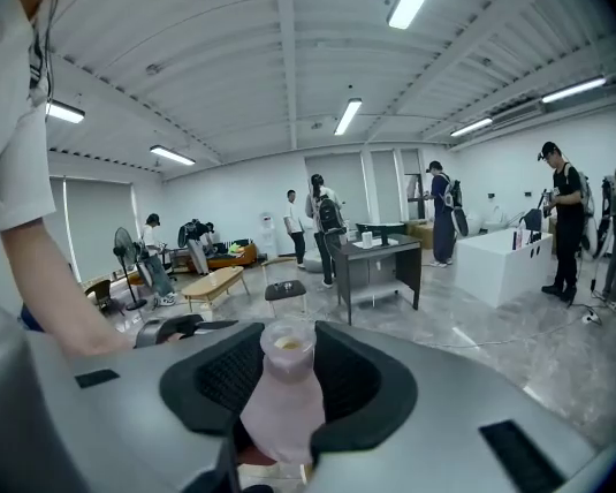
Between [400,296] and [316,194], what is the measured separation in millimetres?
1741

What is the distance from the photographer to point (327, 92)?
6.942ft

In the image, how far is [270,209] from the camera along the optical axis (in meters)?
4.346

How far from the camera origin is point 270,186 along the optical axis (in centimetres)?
425.5

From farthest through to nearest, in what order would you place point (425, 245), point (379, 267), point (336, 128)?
point (425, 245) > point (336, 128) > point (379, 267)

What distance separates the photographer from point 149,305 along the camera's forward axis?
224.9cm

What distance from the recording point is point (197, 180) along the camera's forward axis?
13.343 ft

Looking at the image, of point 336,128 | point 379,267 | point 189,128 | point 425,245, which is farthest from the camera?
point 425,245

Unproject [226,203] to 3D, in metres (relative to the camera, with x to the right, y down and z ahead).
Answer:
(-2.180, -1.153, 4.247)

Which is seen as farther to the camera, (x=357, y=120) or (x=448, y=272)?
(x=357, y=120)

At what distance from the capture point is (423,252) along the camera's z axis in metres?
3.484

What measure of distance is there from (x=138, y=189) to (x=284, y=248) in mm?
4188

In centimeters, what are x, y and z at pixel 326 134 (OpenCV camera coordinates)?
(49.2, -269.7, 373.0)

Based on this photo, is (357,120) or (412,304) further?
(357,120)

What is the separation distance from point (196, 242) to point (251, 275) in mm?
1648

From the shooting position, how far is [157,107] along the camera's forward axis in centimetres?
141.0

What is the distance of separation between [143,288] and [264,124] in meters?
4.010

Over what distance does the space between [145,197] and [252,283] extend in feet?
12.549

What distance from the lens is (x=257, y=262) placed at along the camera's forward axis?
4395 millimetres

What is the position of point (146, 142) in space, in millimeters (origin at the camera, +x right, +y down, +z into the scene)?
(-2962, -1928, 2104)

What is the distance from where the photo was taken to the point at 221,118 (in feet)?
7.360

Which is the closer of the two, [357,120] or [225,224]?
[357,120]

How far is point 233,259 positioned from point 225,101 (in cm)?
328.2
